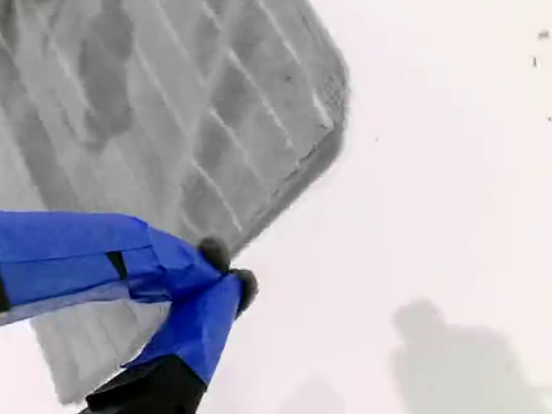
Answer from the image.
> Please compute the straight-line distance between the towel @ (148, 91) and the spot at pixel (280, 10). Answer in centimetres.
Straight line: 8.8 centimetres.
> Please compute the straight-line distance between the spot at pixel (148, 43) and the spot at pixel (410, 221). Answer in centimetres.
Straight line: 17.2 centimetres.
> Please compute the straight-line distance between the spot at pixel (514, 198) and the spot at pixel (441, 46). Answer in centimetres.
Straight line: 6.2 centimetres.
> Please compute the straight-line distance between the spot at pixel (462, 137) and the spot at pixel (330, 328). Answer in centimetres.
Straight line: 9.7 centimetres.
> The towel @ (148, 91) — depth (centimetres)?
It's 30.1 centimetres away.
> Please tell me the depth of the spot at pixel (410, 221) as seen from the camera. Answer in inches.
Depth: 8.7 inches.
